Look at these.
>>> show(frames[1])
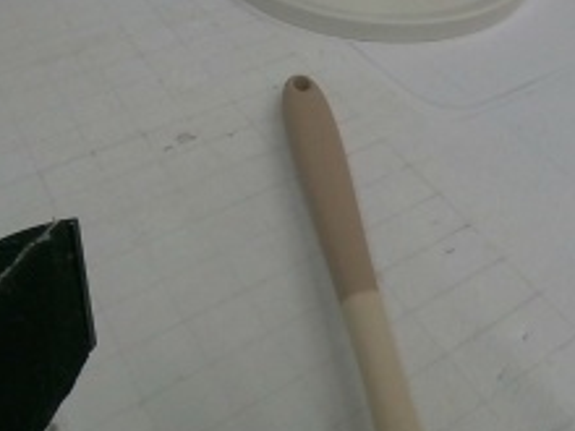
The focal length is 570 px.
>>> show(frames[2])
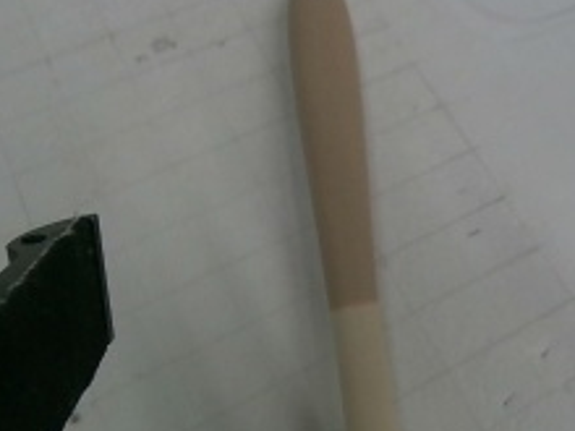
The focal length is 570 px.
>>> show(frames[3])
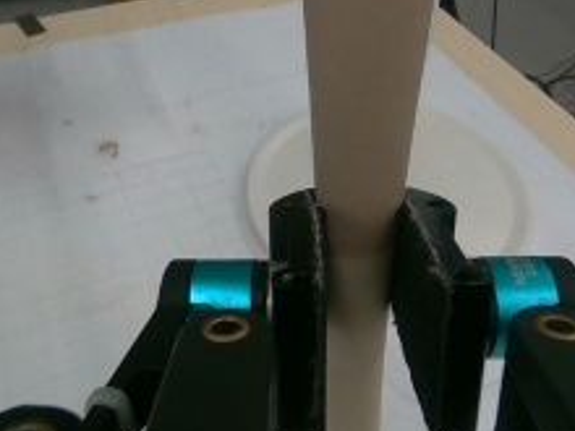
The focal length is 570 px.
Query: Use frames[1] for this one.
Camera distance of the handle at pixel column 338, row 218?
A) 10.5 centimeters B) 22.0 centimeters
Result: B)
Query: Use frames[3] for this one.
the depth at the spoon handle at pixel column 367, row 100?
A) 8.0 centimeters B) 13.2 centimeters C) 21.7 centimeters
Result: A)
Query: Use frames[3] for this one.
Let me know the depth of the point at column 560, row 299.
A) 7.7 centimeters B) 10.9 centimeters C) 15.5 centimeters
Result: A)
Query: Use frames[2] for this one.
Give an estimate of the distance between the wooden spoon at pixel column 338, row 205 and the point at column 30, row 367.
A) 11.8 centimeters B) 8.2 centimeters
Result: A)
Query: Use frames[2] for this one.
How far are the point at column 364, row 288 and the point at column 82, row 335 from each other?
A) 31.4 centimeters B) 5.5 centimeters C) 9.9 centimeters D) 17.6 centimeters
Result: C)
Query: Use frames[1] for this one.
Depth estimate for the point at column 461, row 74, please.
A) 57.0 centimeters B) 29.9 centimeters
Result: B)
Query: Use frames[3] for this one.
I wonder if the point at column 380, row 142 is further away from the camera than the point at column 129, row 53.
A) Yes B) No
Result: B)
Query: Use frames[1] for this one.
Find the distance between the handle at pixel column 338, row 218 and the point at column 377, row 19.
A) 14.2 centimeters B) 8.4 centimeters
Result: A)
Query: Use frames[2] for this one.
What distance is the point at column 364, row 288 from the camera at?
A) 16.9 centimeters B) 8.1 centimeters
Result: A)
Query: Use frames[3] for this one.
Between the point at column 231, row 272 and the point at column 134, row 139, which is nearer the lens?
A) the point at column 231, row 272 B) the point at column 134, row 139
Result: A)
